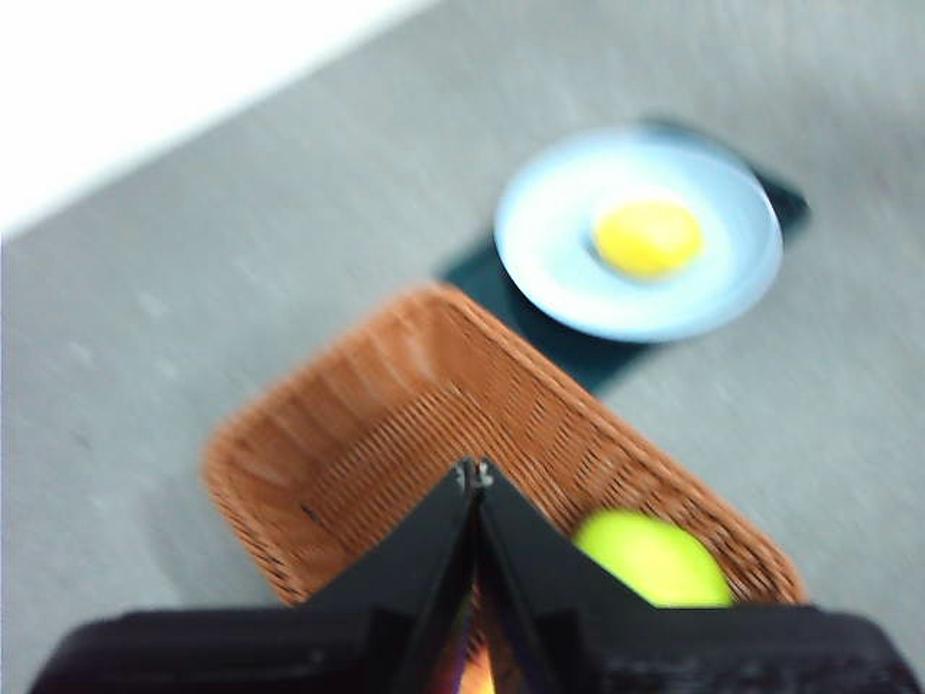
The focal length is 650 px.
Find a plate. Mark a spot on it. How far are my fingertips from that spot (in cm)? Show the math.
Where the fingertips would meet: at (478, 505), depth ≈ 12.3 cm
Plate: at (723, 276), depth ≈ 48.2 cm
Forward = object depth − fingertip depth = 48.2 − 12.3 = 35.9 cm
Right of the fingertips ≈ 18.2 cm
Down from the fingertips ≈ -8.2 cm
Distance = √(forward² + right² + down²) = √(35.9² + 18.2² + (-8.2)²) = 41.1 cm
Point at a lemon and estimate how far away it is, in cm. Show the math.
Location: (649, 239)
Edges: (596, 249), (699, 228)
Span in pixels = √((699 − 596)² + (249 − 228)²) = 105 px
Physical span ≈ 7.3 cm
Depth = focal length × physical span ÷ span in pixels = 650 × 7.3 ÷ 105 = 45.2 cm
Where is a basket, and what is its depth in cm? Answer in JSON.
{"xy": [435, 392], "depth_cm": 45.9}
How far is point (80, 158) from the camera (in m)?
0.630
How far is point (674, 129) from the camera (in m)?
0.590
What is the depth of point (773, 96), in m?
0.595
